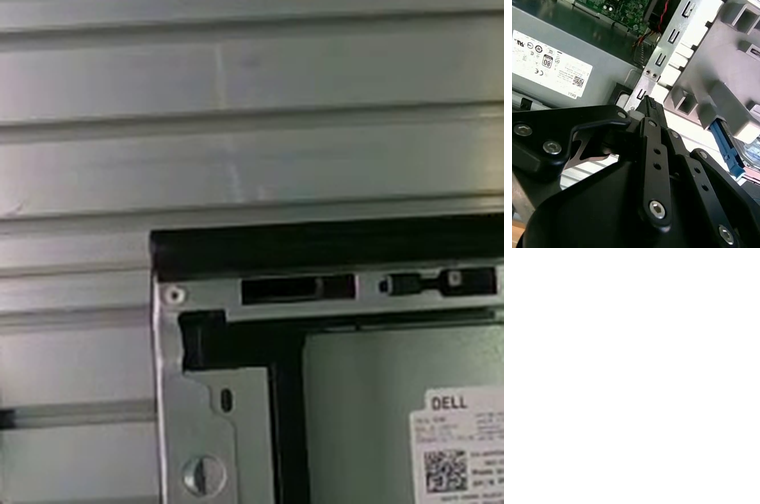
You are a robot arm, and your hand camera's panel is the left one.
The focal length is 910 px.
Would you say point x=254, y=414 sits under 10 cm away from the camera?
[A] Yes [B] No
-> [B] No
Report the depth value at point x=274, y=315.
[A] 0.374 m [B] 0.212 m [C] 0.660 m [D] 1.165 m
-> [B] 0.212 m
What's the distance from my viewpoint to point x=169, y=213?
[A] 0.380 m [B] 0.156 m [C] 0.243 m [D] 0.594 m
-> [A] 0.380 m
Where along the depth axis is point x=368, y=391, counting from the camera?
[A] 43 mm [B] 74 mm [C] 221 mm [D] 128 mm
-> [C] 221 mm
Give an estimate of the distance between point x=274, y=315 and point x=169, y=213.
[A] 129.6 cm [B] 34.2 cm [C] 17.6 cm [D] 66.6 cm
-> [C] 17.6 cm
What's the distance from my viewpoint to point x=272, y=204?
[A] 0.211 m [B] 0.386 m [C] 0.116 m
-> [B] 0.386 m
